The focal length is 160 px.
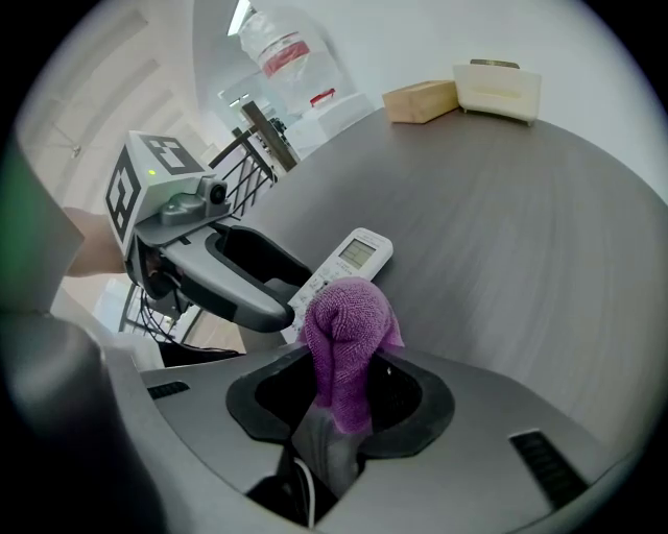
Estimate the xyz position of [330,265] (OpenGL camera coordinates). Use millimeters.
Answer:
(-8, 0, -152)

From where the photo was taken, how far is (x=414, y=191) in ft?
0.59

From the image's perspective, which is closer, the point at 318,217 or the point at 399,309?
the point at 399,309

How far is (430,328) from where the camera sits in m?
0.11

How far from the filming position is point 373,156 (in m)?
0.27

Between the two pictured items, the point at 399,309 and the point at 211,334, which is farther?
the point at 211,334

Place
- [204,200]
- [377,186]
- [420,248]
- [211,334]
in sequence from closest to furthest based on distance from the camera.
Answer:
[204,200] < [420,248] < [377,186] < [211,334]

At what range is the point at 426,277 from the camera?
0.13 metres

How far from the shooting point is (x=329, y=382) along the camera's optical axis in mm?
87

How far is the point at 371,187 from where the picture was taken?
22.1cm

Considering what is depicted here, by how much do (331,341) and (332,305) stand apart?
0.02 metres

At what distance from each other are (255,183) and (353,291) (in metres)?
2.75

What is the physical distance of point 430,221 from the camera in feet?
0.50

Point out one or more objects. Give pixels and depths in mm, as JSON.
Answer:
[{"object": "cloth", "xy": [349, 313], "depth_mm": 82}]

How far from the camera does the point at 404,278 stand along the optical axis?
13.6 cm

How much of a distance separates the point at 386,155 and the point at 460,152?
12.9 cm

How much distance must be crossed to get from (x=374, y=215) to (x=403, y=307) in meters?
0.12

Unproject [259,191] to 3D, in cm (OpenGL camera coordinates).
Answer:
(-122.6, 114.0, -215.1)
